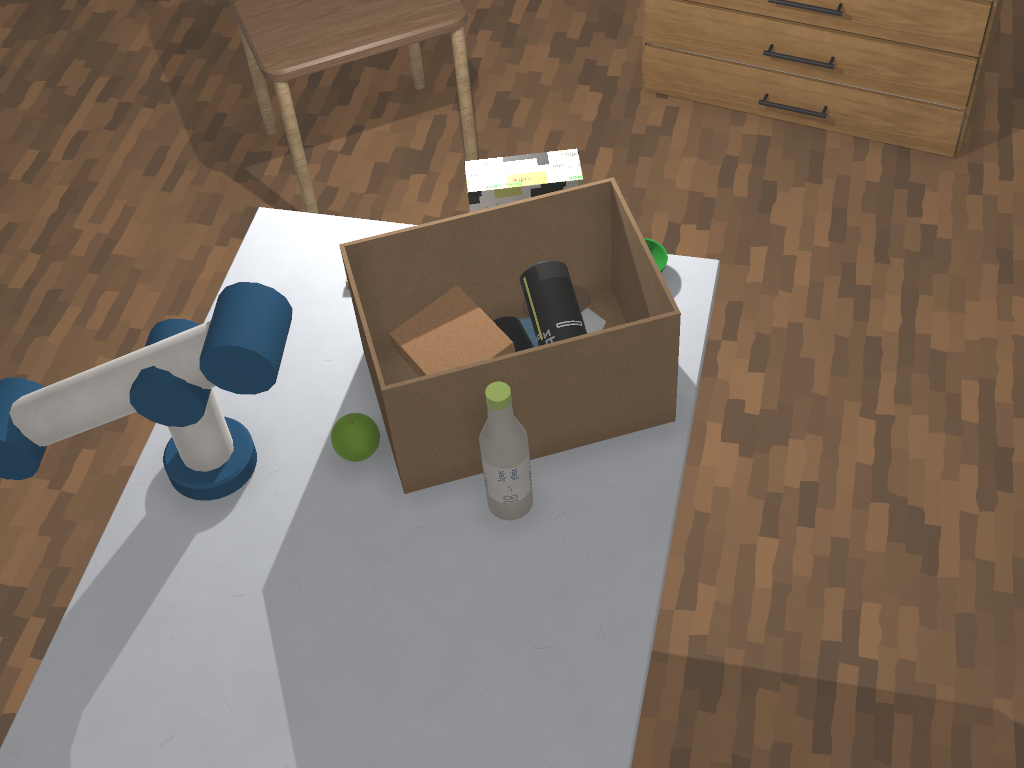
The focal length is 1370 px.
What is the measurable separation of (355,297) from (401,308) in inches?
7.22

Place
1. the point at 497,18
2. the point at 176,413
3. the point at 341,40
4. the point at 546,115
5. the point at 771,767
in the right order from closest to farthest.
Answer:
the point at 176,413
the point at 771,767
the point at 341,40
the point at 546,115
the point at 497,18

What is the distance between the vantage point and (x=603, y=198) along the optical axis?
1867 millimetres

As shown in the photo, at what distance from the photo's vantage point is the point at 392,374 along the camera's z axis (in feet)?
6.366

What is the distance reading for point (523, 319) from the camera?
1960 mm

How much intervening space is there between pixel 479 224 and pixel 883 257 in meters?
1.367

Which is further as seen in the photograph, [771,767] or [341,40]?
[341,40]

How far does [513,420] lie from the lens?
1.653m

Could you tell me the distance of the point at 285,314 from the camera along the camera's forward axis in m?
1.649

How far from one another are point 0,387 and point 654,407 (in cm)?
86.0

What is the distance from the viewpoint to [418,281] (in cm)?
188.8

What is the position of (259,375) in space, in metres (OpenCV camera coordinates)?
(-0.298, -0.010, 1.616)

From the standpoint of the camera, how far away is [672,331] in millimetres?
1713

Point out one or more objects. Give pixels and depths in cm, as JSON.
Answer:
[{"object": "bottle", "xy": [505, 457], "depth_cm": 167.0}, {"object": "can", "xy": [551, 302], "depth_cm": 178.1}]

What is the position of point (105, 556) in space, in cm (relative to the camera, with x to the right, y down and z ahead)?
(-52.9, 22.4, 178.2)

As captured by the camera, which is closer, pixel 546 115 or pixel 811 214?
pixel 811 214

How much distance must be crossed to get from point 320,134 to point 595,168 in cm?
67.3

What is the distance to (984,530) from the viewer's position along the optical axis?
8.145 feet
